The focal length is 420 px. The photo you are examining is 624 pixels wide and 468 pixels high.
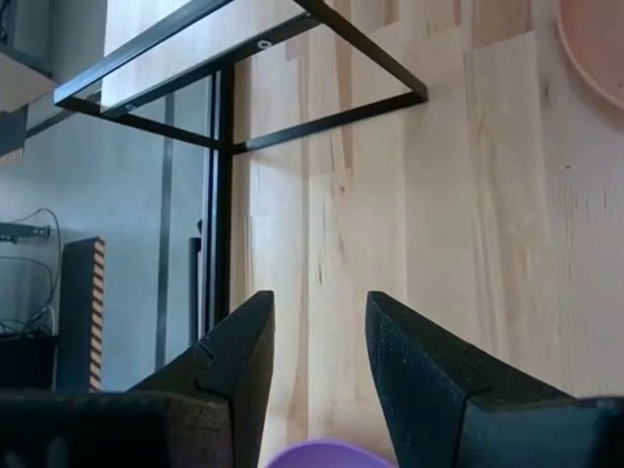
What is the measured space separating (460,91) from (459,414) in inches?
11.09

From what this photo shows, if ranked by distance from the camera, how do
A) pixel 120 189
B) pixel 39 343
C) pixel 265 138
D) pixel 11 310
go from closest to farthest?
pixel 265 138
pixel 120 189
pixel 39 343
pixel 11 310

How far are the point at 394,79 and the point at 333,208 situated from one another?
0.364ft

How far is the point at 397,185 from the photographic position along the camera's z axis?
0.321 meters

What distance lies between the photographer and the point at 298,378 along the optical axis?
1.164 feet

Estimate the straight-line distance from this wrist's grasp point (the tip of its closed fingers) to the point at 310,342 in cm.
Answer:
25.3

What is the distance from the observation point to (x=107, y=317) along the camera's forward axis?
6.852ft

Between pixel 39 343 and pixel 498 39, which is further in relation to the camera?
pixel 39 343

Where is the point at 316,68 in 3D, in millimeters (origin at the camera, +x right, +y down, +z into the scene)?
(3, -148, 378)

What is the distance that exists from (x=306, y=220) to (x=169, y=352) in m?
1.622

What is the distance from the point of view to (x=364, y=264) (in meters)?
0.331

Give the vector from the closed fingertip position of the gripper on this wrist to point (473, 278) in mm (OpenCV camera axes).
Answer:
(102, 10, 173)

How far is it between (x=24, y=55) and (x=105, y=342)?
197.2 cm

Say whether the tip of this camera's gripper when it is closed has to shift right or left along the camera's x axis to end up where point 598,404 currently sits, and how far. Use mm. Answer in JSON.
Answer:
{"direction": "right", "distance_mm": 23}

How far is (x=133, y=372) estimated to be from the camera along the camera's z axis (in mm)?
1915

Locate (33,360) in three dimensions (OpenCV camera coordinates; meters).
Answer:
(-1.607, 0.731, 2.309)

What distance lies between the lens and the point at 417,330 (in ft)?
0.269

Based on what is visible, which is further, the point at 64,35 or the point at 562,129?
the point at 64,35

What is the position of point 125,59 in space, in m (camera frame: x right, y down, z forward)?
(-0.102, -0.096, 0.224)

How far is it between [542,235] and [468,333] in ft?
0.250

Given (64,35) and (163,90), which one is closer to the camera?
(163,90)

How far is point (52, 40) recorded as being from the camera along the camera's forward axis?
2785 millimetres

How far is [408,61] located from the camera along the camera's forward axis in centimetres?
32.7

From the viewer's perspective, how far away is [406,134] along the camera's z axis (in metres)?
0.322

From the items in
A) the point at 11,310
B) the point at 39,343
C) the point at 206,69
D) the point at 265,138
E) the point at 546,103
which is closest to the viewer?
the point at 206,69

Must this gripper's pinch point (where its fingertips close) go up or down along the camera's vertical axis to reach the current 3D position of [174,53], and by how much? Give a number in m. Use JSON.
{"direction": "up", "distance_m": 0.131}

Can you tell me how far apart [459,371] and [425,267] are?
24.2cm
